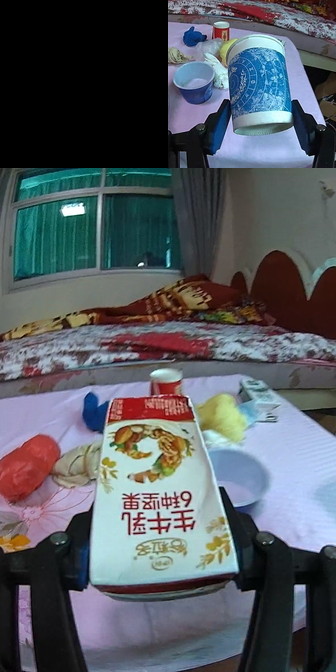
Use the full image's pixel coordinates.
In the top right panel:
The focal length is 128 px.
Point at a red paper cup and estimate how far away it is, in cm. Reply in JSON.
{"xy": [221, 33], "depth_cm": 37.9}
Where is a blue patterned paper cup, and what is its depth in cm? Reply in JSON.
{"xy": [259, 84], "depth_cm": 9.0}
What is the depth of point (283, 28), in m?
0.641
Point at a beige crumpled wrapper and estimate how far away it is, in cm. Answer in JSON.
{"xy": [172, 54], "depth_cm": 27.2}
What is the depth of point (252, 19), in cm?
63.3
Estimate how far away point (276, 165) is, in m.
0.162
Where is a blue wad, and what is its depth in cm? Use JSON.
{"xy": [193, 37], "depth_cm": 37.3}
